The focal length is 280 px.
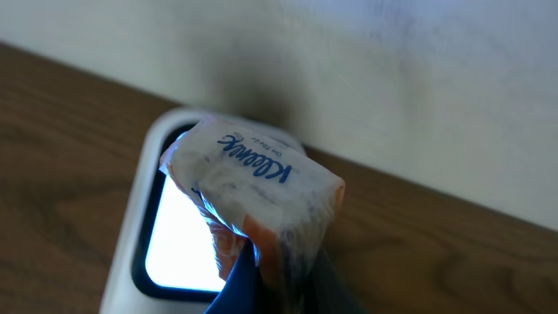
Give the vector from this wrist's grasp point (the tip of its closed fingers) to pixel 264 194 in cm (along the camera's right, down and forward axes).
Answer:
(-0.3, -2.4, -1.8)

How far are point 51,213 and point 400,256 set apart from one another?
276 mm

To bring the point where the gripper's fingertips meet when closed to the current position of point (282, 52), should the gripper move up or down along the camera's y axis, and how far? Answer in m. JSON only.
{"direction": "up", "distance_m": 0.097}

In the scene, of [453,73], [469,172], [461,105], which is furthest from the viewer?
[469,172]

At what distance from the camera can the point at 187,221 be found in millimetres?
129

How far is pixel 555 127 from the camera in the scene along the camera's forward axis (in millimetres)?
190

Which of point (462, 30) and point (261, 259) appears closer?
point (261, 259)

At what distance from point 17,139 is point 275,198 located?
203 millimetres

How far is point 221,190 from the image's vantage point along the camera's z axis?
7.9 centimetres

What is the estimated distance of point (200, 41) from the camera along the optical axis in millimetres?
171

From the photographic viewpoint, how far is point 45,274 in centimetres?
16.3

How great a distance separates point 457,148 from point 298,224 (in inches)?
8.25

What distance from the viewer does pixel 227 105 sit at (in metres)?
0.222

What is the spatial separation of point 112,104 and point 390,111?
0.208 metres

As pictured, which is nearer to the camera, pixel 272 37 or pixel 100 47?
pixel 272 37

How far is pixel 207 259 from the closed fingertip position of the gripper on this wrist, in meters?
0.050

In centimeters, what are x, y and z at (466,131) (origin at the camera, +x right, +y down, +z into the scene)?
(14.0, -1.8, 20.7)

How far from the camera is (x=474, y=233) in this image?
310mm

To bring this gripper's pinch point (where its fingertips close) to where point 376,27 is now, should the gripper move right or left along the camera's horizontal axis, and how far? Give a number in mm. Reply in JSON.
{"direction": "right", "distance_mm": 52}

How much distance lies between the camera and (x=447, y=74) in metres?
0.166

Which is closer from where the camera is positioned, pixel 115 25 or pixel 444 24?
pixel 444 24

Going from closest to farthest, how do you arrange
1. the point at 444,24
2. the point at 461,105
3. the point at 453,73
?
the point at 444,24 < the point at 453,73 < the point at 461,105

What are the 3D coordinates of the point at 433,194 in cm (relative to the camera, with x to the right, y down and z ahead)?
(17.3, 4.3, 30.9)

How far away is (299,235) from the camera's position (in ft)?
0.235

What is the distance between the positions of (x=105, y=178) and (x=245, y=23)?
0.461 ft

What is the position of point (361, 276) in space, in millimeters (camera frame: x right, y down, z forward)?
(72, 101, 238)

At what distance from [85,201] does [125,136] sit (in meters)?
0.053
